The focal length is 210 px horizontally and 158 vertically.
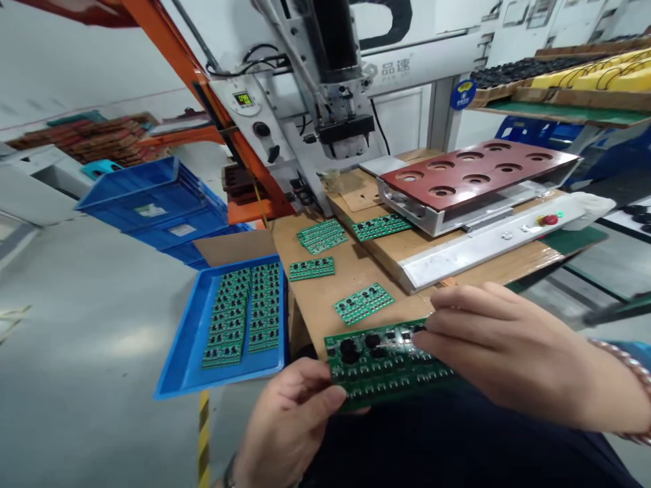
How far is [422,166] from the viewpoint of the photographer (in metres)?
0.46

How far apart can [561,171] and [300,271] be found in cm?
67.9

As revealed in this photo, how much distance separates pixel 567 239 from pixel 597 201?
0.464ft

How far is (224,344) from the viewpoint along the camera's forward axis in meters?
0.80

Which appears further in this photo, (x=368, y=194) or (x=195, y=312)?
(x=195, y=312)

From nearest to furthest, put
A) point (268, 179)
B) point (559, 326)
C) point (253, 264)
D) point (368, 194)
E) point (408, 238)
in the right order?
point (559, 326)
point (408, 238)
point (368, 194)
point (268, 179)
point (253, 264)

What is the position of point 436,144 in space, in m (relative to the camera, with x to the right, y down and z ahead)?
(0.397, -0.469, 0.705)

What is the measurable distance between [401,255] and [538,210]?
0.34m

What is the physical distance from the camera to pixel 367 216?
1.699 feet

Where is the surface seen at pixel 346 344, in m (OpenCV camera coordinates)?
(0.018, 0.111, 0.175)

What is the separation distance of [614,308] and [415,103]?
1.46 metres

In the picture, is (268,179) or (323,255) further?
(268,179)

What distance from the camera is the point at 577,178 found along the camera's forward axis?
1.34 metres

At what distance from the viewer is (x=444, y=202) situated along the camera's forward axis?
1.117 ft

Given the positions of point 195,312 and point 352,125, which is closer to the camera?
point 352,125

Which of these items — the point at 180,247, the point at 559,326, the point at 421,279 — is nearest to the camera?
the point at 559,326

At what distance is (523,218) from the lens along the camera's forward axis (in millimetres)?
393

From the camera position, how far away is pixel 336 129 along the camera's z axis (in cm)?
40.7

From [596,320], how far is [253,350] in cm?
148.1

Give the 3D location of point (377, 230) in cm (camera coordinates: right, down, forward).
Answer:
(11.9, -4.0, 46.5)

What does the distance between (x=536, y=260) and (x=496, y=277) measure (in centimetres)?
12.8

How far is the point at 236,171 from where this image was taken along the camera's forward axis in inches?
43.57

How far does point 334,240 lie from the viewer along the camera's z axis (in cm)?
67.4
